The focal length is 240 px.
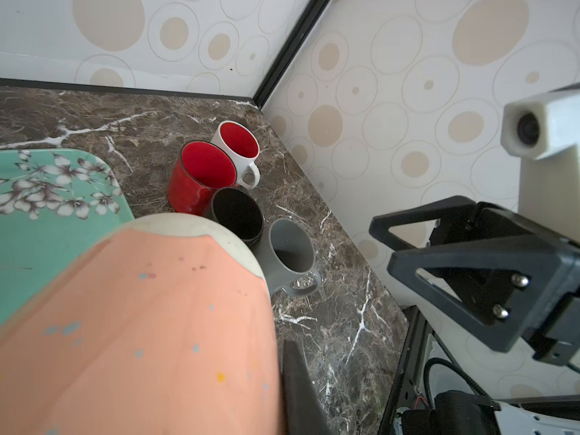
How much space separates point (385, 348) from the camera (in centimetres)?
52.8

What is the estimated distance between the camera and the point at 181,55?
1.613 feet

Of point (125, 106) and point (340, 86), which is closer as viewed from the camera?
point (125, 106)

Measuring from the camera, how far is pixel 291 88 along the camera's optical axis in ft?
2.353

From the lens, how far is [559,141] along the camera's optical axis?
0.146 metres

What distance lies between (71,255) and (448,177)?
0.691 meters

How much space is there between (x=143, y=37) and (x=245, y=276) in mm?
527

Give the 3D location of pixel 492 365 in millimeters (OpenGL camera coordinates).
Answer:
(491, -339, -640)

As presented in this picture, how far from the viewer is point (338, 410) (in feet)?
1.262

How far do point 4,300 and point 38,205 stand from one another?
0.104 m

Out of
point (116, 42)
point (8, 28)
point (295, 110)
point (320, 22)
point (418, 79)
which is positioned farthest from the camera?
point (295, 110)

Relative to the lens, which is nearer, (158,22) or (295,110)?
(158,22)

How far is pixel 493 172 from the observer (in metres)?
0.534

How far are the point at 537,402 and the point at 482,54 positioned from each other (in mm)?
715

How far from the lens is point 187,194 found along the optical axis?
340 mm

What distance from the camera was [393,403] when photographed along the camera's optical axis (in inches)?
18.09

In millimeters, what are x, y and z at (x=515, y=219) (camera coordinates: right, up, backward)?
(150, -1, -178)

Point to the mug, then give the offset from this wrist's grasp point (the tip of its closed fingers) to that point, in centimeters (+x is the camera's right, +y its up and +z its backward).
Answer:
(151,319), offset (-2.3, 2.9, 4.0)
